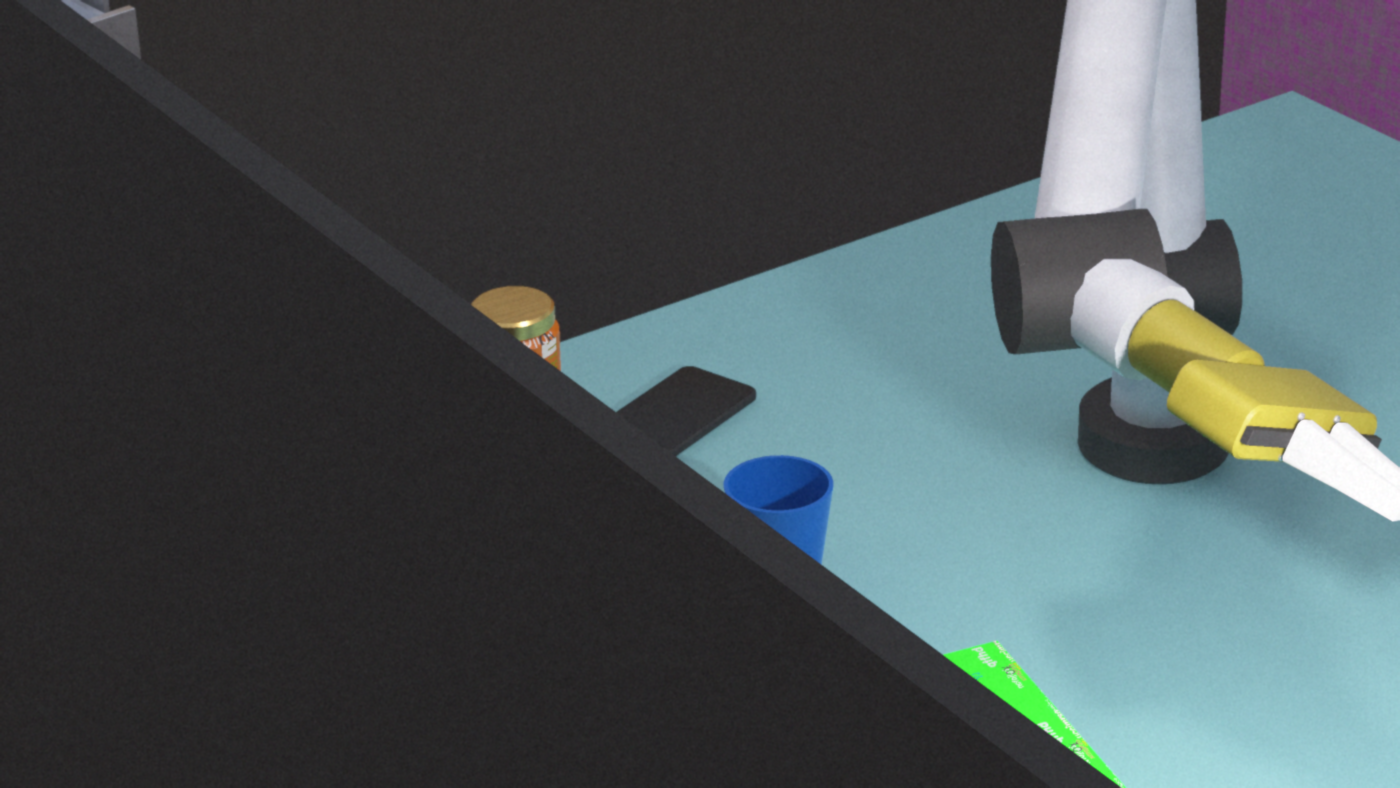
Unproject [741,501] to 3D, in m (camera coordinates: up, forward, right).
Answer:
(-0.072, 2.134, 0.028)

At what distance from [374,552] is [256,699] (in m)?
0.242

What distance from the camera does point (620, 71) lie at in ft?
15.786

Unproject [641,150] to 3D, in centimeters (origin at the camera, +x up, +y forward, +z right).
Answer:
(34.9, 457.1, -8.4)

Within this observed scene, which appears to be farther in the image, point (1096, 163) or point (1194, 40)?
point (1194, 40)

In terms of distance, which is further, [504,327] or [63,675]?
[504,327]

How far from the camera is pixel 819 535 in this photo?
2104 millimetres

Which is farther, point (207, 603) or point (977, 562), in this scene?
point (977, 562)

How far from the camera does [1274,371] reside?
1859 mm

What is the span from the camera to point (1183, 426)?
2.256 meters

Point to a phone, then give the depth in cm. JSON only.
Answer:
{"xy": [687, 407], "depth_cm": 234.8}

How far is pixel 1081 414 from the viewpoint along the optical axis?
7.482 ft

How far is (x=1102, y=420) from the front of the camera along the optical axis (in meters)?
2.266

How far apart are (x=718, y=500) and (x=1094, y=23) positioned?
836 millimetres

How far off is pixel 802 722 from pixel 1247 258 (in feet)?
4.507

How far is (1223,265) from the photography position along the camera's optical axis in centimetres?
219.7

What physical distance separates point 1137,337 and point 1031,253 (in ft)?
0.273

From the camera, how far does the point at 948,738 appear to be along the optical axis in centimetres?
116.8
